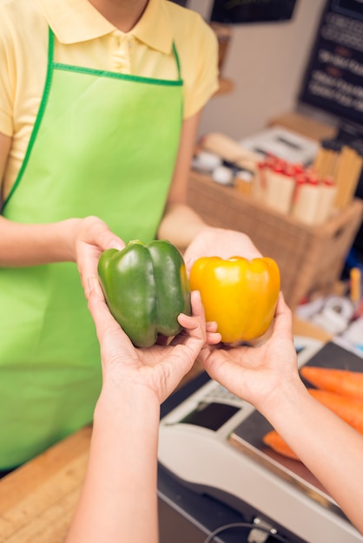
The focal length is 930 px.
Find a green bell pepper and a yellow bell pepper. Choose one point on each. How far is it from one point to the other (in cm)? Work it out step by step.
Green bell pepper: at (145, 289), depth ≈ 83.9 cm
Yellow bell pepper: at (237, 294), depth ≈ 91.2 cm
Offset in the image plane ≈ 8.8 cm
Depth offset = 91.2 − 83.9 = 7.3 cm
Distance = √(offset in the image plane² + depth offset²) = √(8.8² + 7.3²) = 11.4 cm
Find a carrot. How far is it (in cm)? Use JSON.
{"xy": [279, 444], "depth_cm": 87.4}
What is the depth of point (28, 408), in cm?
101.2
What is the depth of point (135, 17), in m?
0.973
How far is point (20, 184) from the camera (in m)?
0.941
